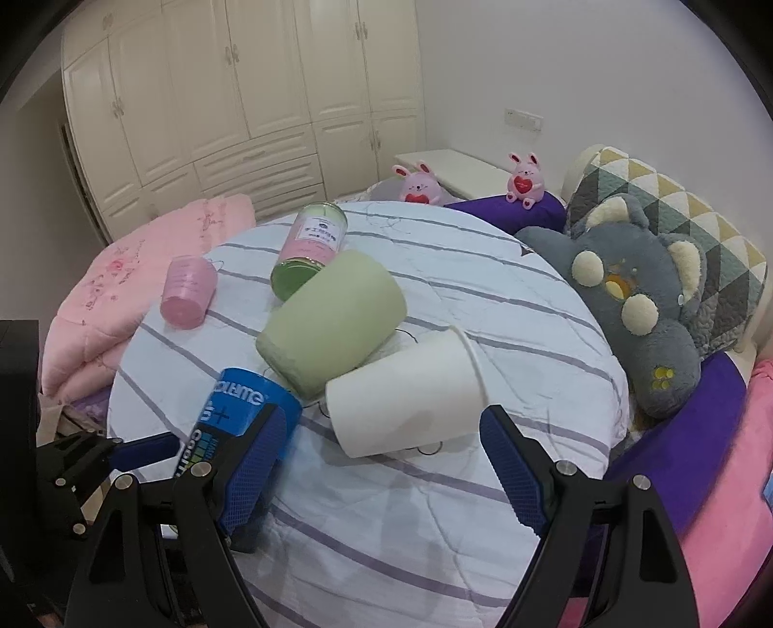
Input: To make 'the pink cup near <192, 278> is ___ the camera than the white paper cup near <422, 395>' true, which would you put in the blank, closer to or farther from?
Output: farther from
Input: Would moving the pink cup near <192, 278> rightward in the camera view bring it horizontally closer to the pale green cup near <342, 315>?
Output: yes
Input: Sorting by position in the frame with the highest in the image listed first, which of the pink cup near <192, 278> or the white paper cup near <422, 395> comes first?
Output: the pink cup
Input: If the gripper ignored the item closer to the image's bottom edge, which of the pink cup near <192, 278> or the white paper cup near <422, 395> would it pick?
Output: the pink cup
Input: Suppose a lens blur is added that grows stronger with distance from the camera. Which of the white paper cup near <422, 395> or the pink cup near <192, 278> would be less blurred?
Output: the white paper cup
Input: To widen the gap between the pink cup near <192, 278> and the pale green cup near <342, 315> by moving only the pink cup near <192, 278>, should it be shoved left or right in the image?
Output: left
